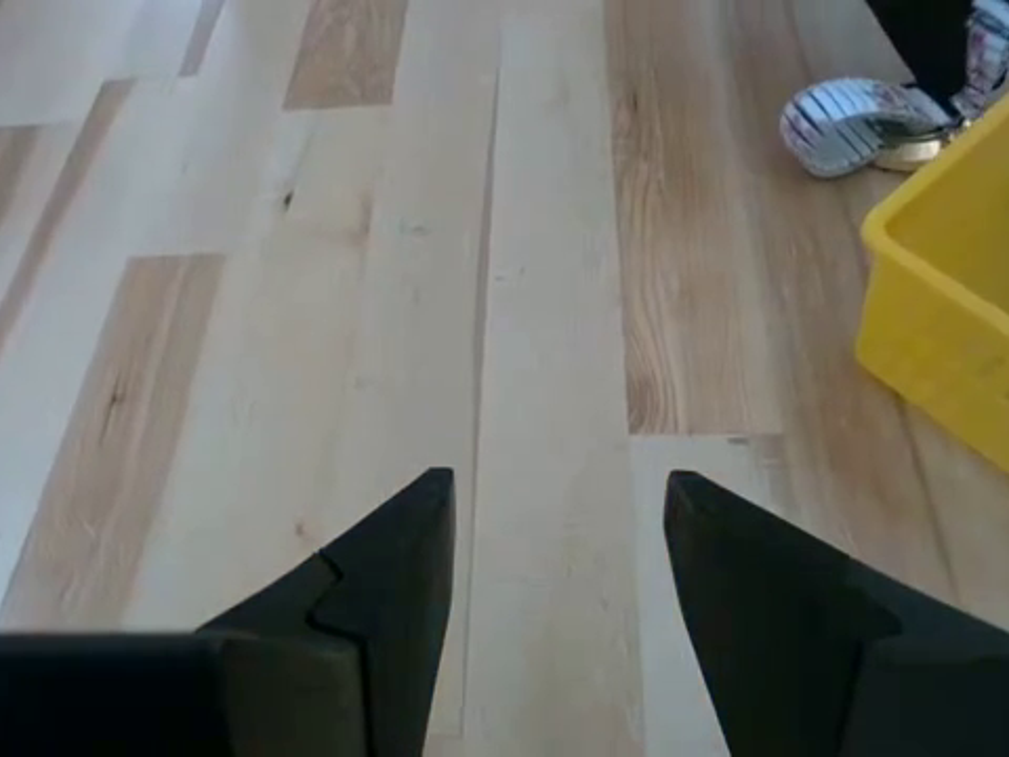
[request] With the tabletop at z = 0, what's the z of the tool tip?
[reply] 3.1 inches
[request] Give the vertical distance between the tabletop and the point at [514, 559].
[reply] 0.0 inches
